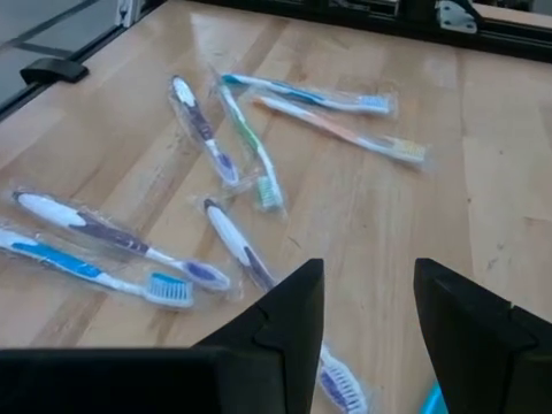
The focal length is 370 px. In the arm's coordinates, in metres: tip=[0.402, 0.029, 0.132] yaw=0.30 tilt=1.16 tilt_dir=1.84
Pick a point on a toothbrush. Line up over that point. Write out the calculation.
Toothbrush: at (71, 219)
Where the gripper would land: (335, 405)
Offset right in the picture ≈ -0.184 m
Offset up in the picture ≈ 0.112 m
Picture right, in the arm's axes = (cos(yaw), sin(yaw)) = (cos(0.30), sin(0.30)) = (0.955, 0.296)
Picture up, in the arm's axes = (-sin(yaw), cos(yaw)) = (-0.296, 0.955)
Move = offset right * picture right + offset up * picture up = -0.184 * (0.955, 0.296) + 0.112 * (-0.296, 0.955) = (-0.209, 0.052) m
Goal = tip + move = (0.402, 0.029) + (-0.209, 0.052) = (0.193, 0.081) m
Length of the move = sqrt((-0.209)^2 + 0.052^2) = 0.215 m
Lined up already (within 0.02 m)? 0.215 >= 0.02, so no
